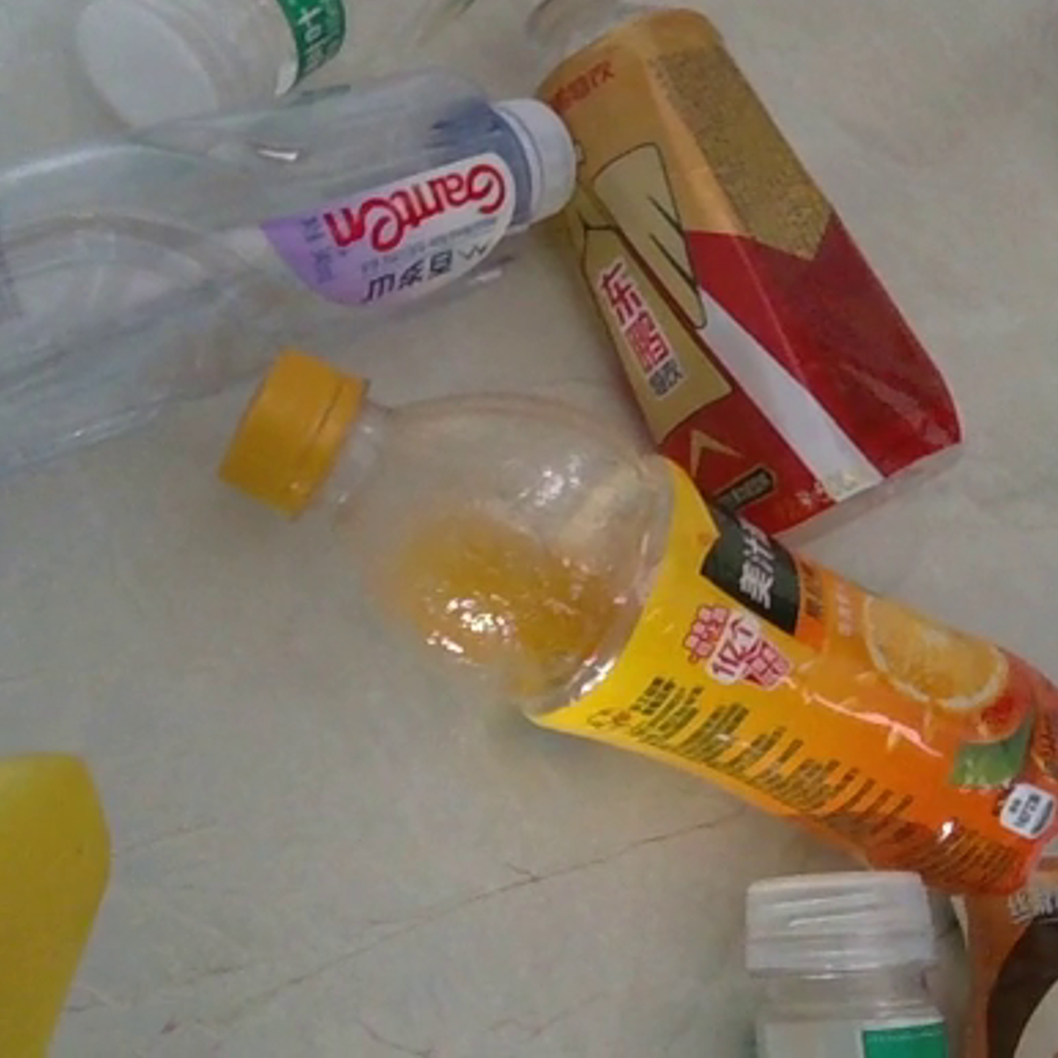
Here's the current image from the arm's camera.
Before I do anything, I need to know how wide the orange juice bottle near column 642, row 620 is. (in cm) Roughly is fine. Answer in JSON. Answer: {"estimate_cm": 5}
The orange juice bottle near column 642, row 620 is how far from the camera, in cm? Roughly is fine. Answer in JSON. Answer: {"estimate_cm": 21}
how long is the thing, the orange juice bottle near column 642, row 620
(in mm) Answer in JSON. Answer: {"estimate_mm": 198}
